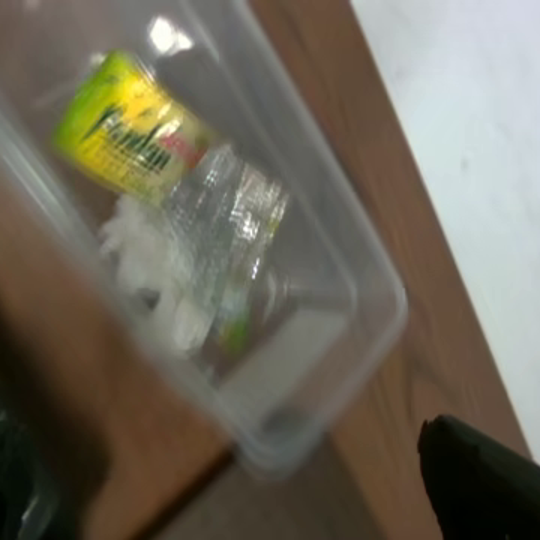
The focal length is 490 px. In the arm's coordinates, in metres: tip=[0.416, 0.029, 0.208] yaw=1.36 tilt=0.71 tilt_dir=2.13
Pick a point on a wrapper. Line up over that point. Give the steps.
Wrapper: at (132, 143)
Going straight down, the gripper lands at: (26, 333)
Offset right in the image ≈ 0.040 m
Offset up in the image ≈ 0.101 m
Image right, in the arm's axes = (cos(yaw), sin(yaw)) = (cos(1.36), sin(1.36)) = (0.209, 0.978)
Image up, in the arm's axes = (-sin(yaw), cos(yaw)) = (-0.978, 0.209)
Move = offset right · image right + offset up · image up = 0.040 · (0.209, 0.978) + 0.101 · (-0.978, 0.209) = (-0.090, 0.060) m
Goal = tip + move = (0.416, 0.029) + (-0.090, 0.060) = (0.326, 0.089) m
Distance to move = √((-0.090)² + 0.060²) = 0.108 m
Lined up before moving (within 0.02 m)? 0.108 ≥ 0.02, so no
